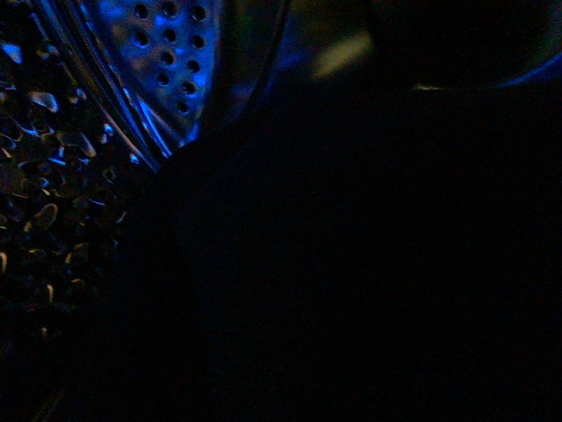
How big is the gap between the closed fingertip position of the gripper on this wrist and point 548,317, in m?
0.062

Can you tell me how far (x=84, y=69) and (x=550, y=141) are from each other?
0.274m

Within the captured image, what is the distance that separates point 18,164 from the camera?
0.747ft

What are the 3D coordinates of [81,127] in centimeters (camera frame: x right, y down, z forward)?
(-14.3, -6.4, 24.9)

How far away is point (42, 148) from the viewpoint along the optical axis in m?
0.235

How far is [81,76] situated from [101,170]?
0.066 meters

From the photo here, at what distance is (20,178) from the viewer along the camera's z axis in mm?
227

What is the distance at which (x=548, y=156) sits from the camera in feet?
0.179

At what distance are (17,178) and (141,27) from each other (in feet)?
0.417

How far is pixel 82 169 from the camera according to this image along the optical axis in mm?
250

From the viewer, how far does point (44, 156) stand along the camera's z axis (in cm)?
23.6

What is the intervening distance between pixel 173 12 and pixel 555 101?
22.2 cm

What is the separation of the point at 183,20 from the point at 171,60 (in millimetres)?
29

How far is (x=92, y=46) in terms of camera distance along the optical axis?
0.772ft

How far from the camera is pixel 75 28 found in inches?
8.98

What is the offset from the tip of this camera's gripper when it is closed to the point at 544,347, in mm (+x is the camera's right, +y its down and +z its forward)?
(23, -2, -58)

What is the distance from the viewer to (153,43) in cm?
23.1

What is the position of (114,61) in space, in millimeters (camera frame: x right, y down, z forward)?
(-115, -107, 241)

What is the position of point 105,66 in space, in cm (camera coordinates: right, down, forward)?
(-12.2, -10.5, 24.3)
